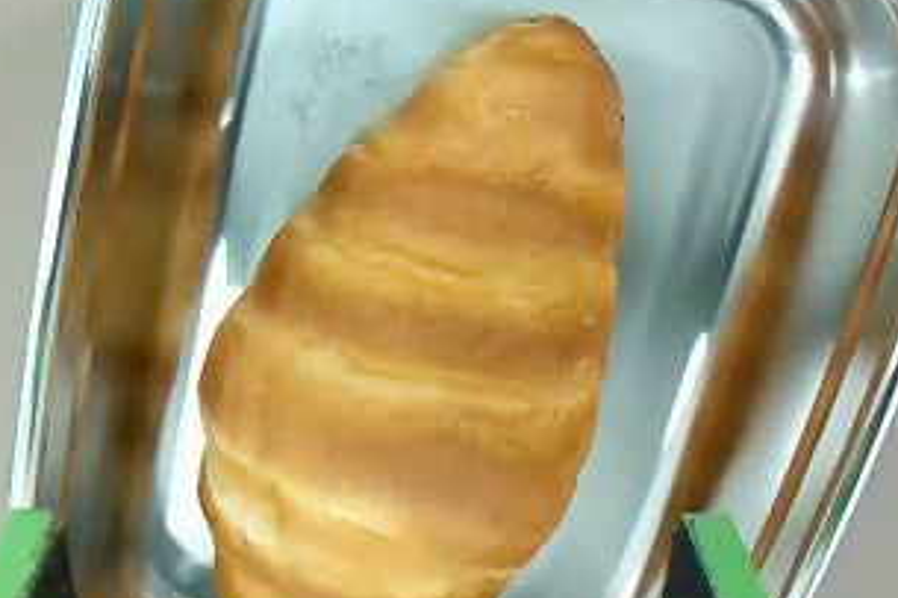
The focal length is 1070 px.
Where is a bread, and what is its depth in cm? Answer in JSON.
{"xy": [419, 360], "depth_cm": 16.7}
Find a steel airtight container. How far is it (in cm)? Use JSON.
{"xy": [808, 172], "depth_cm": 17.9}
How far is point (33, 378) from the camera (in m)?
0.16
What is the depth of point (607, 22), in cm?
18.5
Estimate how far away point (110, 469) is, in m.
0.20
